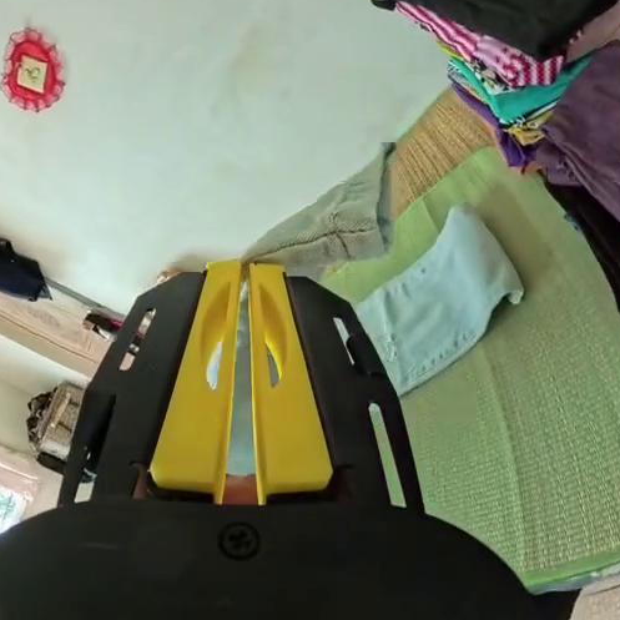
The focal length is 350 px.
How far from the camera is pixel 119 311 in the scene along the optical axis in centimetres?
135.6

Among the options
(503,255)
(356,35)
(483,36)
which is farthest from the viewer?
(356,35)

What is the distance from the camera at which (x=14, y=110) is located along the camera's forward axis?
0.645 m

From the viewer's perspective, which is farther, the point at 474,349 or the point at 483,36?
the point at 474,349

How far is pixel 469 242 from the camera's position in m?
0.477

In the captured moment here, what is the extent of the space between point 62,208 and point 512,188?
1.238 metres

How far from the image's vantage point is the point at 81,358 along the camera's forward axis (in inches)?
74.18

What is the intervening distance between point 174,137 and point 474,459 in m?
0.917

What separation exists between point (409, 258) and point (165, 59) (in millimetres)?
692

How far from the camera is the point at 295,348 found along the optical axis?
0.287 ft

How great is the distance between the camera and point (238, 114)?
29.33 inches

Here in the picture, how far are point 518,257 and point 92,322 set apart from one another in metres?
1.553

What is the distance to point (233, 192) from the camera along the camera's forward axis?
3.031ft

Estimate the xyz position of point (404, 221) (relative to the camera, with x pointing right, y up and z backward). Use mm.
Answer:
(193, 172, -680)

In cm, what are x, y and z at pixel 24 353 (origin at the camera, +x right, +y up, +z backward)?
(-185.6, -34.3, -179.5)

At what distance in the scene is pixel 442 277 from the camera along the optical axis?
1.805ft

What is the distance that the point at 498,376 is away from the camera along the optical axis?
1.352ft

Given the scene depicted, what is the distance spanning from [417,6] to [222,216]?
75.4cm

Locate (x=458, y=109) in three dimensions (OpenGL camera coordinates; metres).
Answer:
(0.338, 0.414, -0.650)

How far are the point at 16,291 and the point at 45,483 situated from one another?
1.913 metres

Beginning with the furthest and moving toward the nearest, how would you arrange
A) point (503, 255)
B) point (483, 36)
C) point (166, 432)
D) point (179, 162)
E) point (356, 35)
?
point (179, 162) → point (356, 35) → point (503, 255) → point (483, 36) → point (166, 432)

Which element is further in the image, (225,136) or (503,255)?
(225,136)

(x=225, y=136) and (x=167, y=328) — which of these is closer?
(x=167, y=328)
